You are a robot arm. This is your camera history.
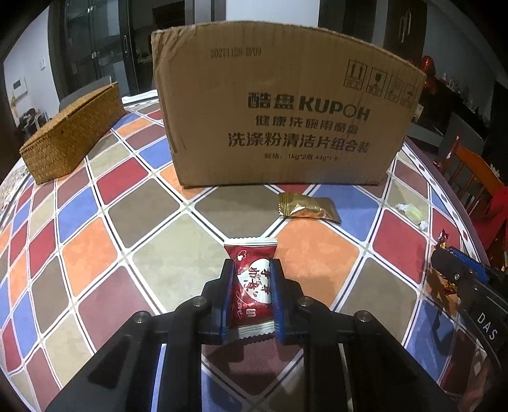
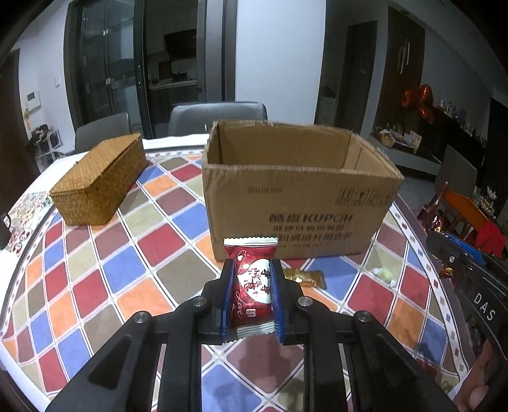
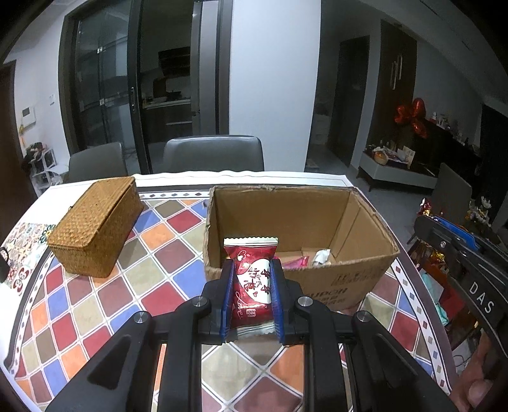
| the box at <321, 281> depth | 191 millimeters |
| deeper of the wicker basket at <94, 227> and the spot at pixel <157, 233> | The spot at pixel <157, 233> |
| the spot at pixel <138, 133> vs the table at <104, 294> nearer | The table at <104, 294> |
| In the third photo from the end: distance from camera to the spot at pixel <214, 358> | 98 millimeters |
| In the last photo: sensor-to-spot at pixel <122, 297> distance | 272 millimeters |
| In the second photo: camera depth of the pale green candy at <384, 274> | 238 millimeters |
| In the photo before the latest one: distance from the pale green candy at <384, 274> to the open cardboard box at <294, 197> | 201 millimeters |
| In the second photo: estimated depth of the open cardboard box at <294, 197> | 187 millimeters |
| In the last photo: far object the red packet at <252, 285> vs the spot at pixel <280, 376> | The spot at pixel <280, 376> |
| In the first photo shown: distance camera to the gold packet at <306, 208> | 163 millimeters |
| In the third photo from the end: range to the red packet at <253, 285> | 100 millimeters |
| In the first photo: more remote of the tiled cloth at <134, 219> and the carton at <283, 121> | The tiled cloth |
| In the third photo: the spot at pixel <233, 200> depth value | 287 millimeters |
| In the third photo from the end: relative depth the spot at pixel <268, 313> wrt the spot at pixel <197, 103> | -23 millimeters |
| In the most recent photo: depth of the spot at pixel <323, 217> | 324 millimeters |
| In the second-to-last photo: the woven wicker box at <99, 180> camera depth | 272 millimeters |
